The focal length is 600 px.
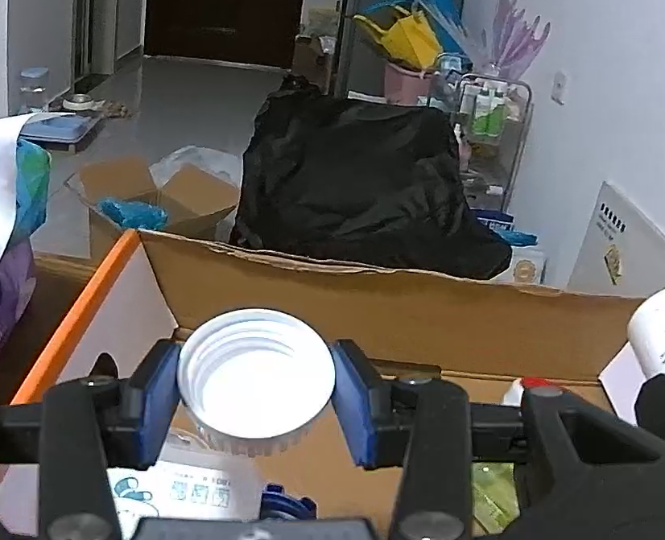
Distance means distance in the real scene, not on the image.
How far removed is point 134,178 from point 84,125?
95.8cm

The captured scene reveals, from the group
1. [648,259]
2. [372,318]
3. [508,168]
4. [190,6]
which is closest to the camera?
[372,318]

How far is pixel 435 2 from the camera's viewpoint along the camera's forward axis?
85.72 inches

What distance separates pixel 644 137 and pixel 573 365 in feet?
3.348

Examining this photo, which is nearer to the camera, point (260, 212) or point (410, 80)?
point (260, 212)

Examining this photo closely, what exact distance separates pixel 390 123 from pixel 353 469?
1152mm

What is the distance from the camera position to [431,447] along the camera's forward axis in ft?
0.281

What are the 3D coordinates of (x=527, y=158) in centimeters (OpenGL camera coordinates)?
(61.8, 33.4, -180.2)

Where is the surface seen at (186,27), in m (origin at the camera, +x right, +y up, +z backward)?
(-1.073, 1.808, -4.154)

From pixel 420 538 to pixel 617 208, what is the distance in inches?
53.13

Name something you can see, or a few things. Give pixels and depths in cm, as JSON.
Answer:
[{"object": "black bag", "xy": [366, 185], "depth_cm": 135.6}, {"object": "white threaded cap", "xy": [255, 383], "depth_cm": 13.9}, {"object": "open cardboard box", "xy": [390, 307], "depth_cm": 34.5}, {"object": "white packet", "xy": [181, 492], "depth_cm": 18.7}]

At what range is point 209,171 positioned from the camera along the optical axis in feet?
5.967

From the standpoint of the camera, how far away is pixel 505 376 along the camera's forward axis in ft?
1.210

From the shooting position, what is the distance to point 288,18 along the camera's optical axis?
164.56 inches

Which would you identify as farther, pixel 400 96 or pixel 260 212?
pixel 400 96

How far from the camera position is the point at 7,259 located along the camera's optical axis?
0.300 m

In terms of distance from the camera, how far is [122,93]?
3.288 metres

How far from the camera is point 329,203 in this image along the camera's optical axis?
4.443 feet
